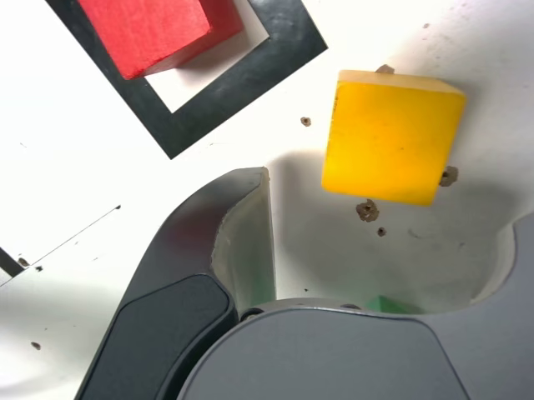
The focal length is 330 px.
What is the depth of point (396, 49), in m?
0.13
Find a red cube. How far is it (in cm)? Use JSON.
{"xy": [148, 37], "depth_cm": 11.0}
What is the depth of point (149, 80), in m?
0.16
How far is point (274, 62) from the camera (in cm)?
14.4
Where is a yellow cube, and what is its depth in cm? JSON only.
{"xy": [394, 127], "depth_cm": 10.7}
